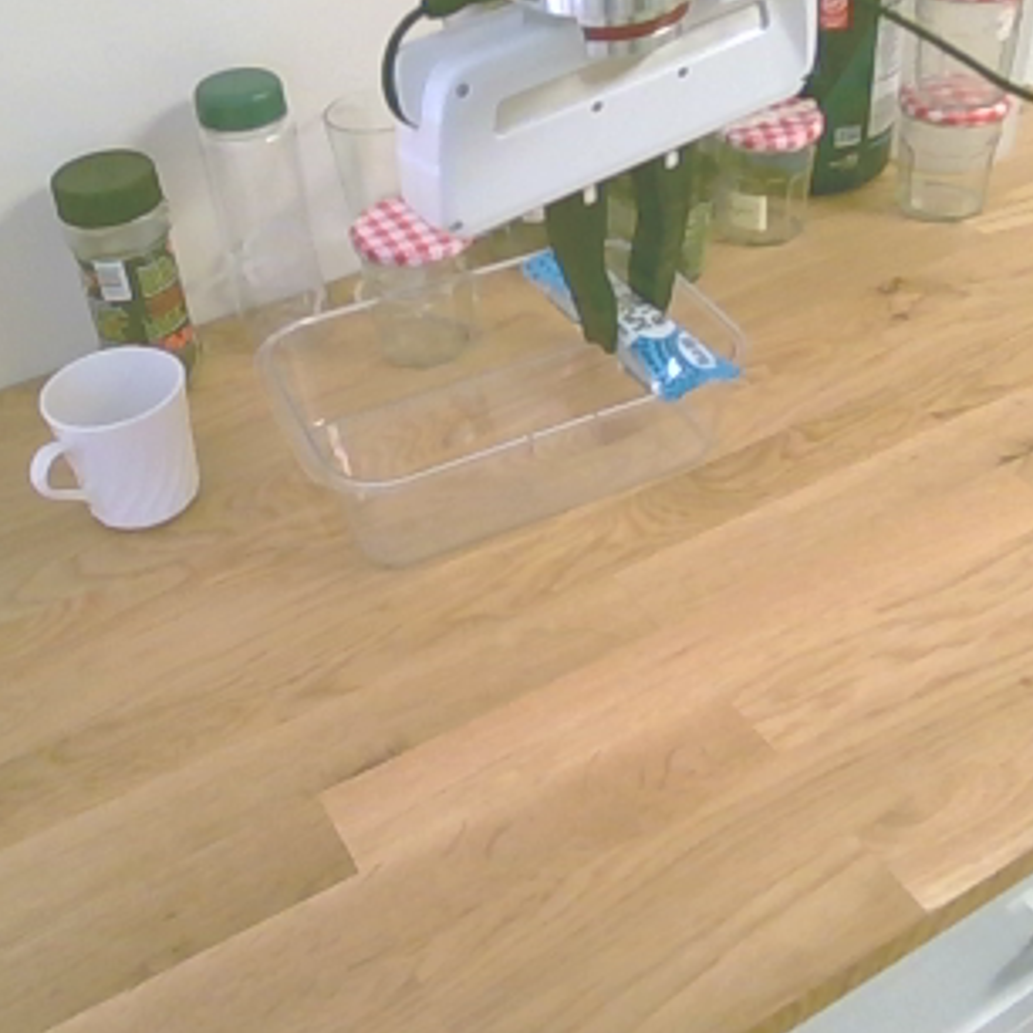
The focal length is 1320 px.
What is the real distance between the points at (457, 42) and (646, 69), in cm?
8.9
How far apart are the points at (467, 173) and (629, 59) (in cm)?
8.5
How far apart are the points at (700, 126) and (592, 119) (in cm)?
6.1
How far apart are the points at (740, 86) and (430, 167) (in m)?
0.154
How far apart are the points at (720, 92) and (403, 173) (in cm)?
14.6
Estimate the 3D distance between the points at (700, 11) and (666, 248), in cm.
11.4
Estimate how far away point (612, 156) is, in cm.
56.1
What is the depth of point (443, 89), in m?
0.499
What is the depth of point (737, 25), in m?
0.566
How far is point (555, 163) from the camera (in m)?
0.545
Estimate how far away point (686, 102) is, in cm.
56.9
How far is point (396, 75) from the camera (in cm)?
50.1
